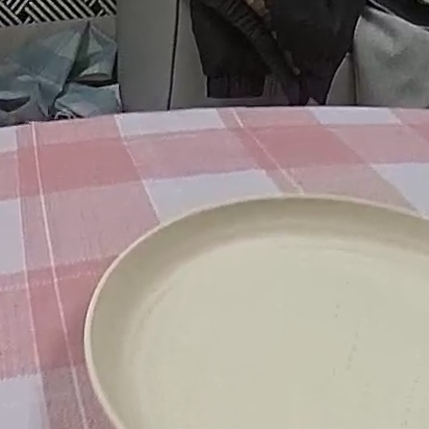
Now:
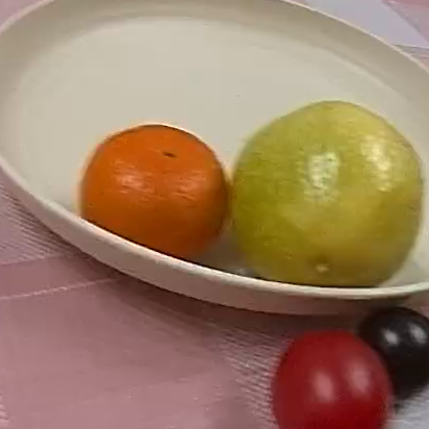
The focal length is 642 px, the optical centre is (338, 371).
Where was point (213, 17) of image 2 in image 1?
[303, 228]
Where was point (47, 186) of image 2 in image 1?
out of view
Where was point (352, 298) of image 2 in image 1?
out of view
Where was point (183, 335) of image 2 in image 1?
out of view
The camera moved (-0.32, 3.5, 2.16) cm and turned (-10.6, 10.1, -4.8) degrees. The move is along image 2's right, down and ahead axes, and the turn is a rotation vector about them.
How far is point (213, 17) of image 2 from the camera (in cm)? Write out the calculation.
Same point in image 1: (303, 228)
Lens distortion: too large to triangulate
Depth by eye ≈ 25.6 cm
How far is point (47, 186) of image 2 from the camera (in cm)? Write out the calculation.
Same point in image 1: out of view, so can't triangulate
Depth by eye ≈ 17.4 cm
